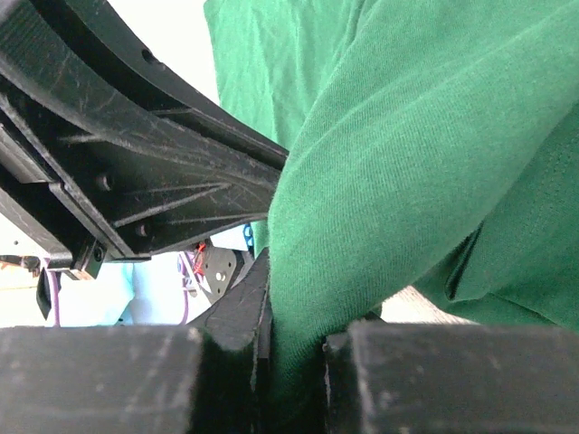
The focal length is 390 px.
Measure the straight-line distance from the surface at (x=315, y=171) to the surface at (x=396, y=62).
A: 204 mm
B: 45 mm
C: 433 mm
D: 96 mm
B
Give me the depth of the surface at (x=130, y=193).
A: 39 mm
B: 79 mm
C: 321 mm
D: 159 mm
D
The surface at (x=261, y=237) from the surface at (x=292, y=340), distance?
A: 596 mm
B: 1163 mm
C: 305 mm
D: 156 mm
C
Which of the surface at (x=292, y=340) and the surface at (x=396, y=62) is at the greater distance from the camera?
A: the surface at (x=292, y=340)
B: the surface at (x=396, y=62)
B
